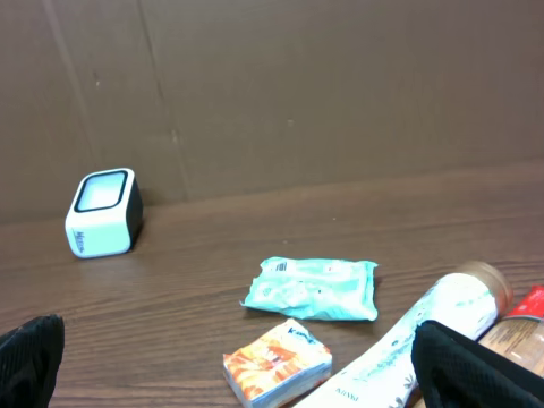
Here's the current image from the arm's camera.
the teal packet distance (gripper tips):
27 centimetres
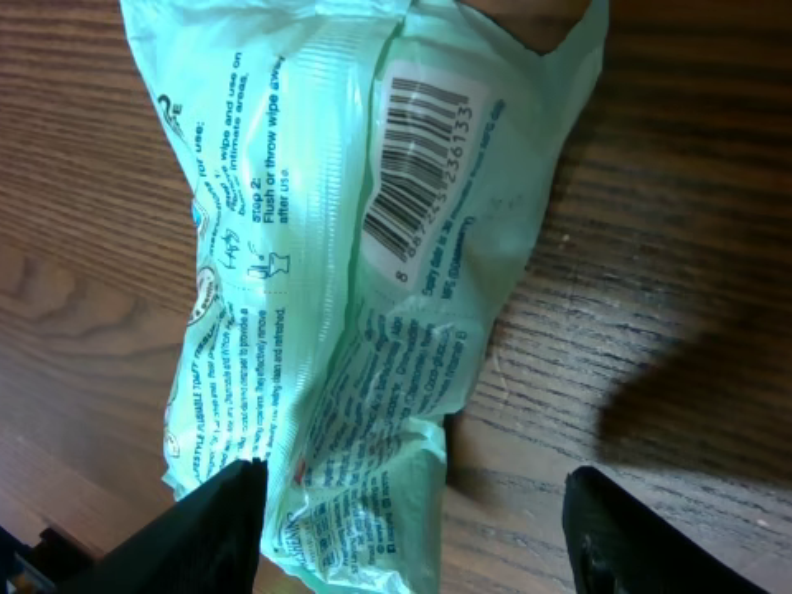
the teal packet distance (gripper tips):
6 centimetres
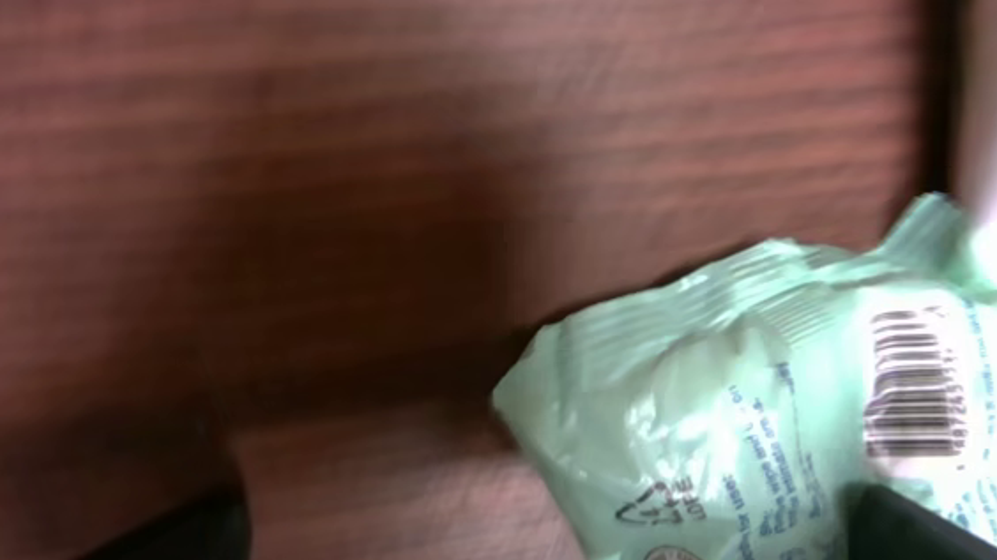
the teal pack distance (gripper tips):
4 centimetres
